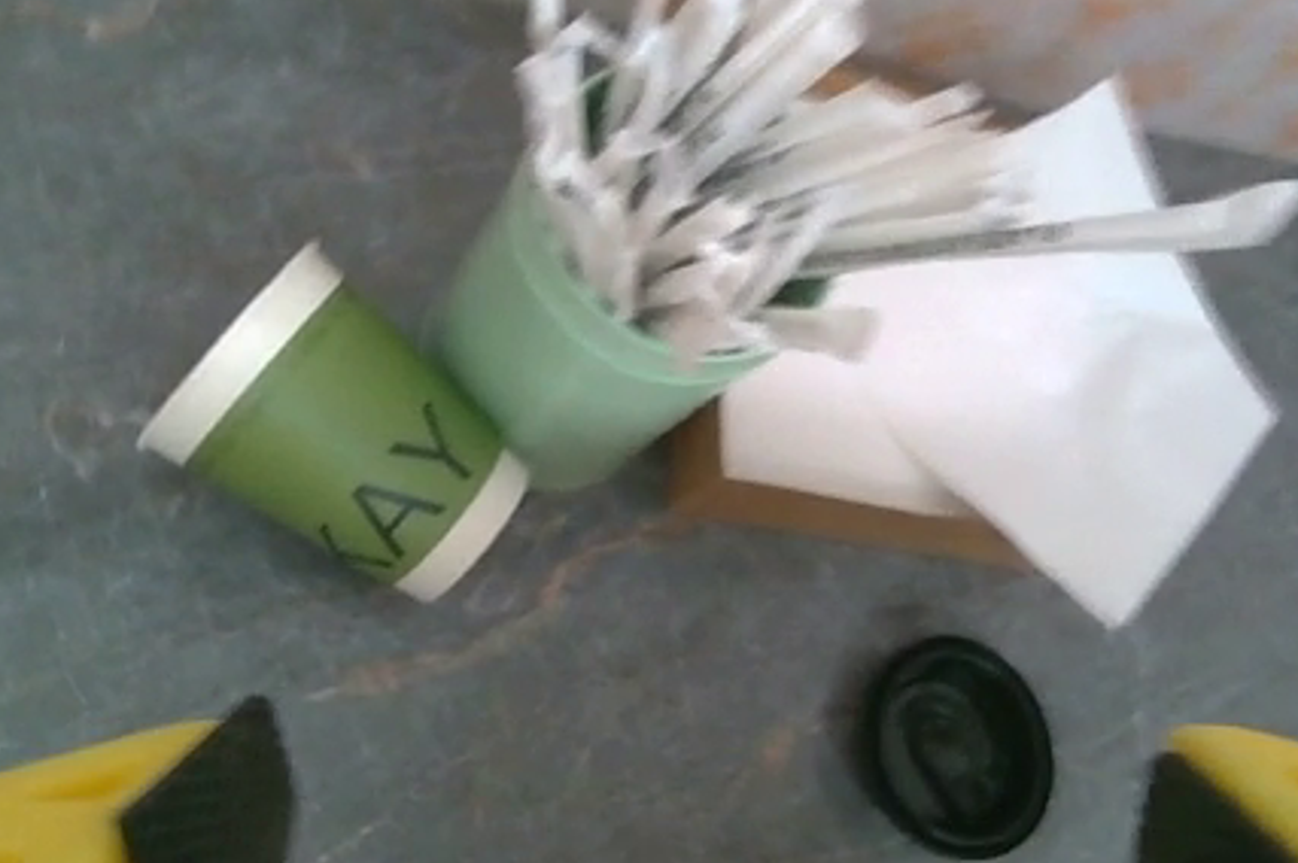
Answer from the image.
What would a ruler say the dark green paper cup @ (311, 411) is, lengthwise?
(A) 0.111 m
(B) 0.416 m
(C) 0.215 m
Answer: A
Teleop here, how wide is the dark green paper cup @ (311, 411) so I can set the jaws?
(A) 0.070 m
(B) 0.046 m
Answer: A
Compare the depth of the black lid and the dark green paper cup @ (311, 411); which is closer to the camera?
(A) the black lid
(B) the dark green paper cup
Answer: B
